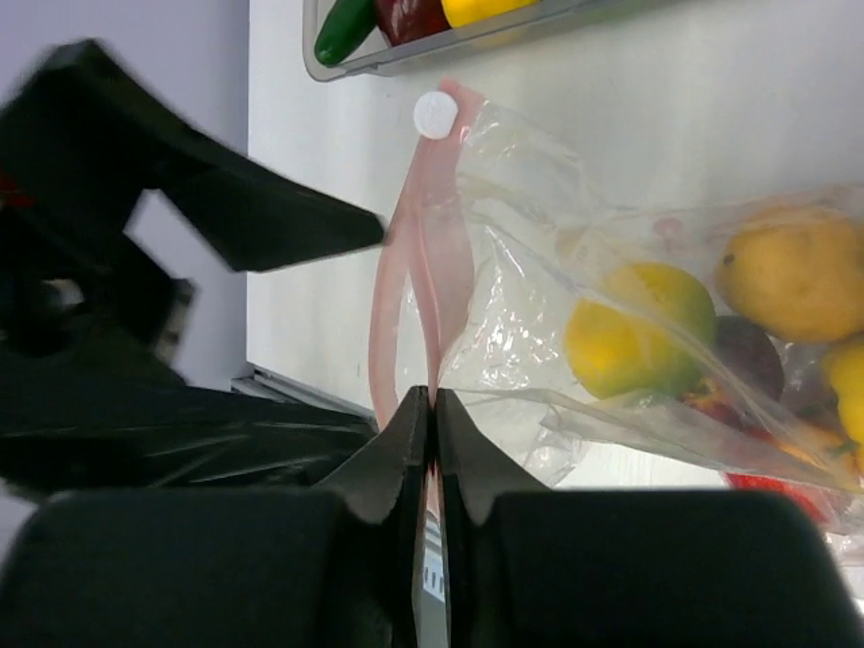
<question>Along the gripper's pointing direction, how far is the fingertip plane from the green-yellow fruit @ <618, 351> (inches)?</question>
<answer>Approximately 3.5 inches.</answer>
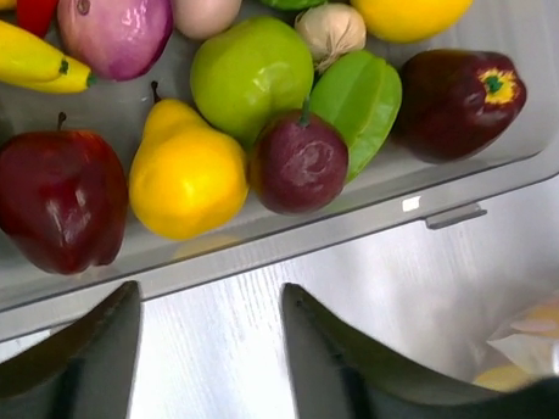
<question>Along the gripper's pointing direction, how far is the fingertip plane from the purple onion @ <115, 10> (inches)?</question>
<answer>Approximately 7.2 inches.</answer>
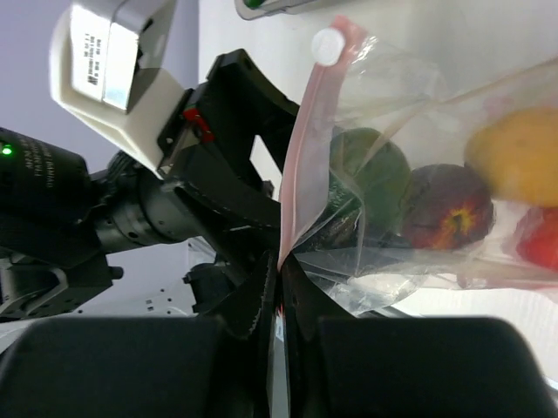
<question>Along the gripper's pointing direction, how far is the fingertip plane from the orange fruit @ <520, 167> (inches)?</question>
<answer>Approximately 3.9 inches.</answer>
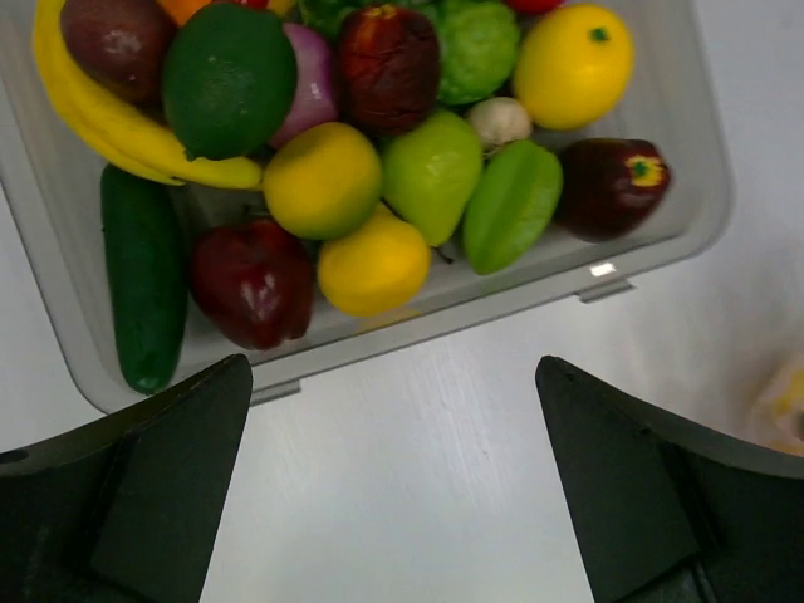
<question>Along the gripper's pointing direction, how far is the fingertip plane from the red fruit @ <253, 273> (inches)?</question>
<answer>Approximately 5.0 inches.</answer>
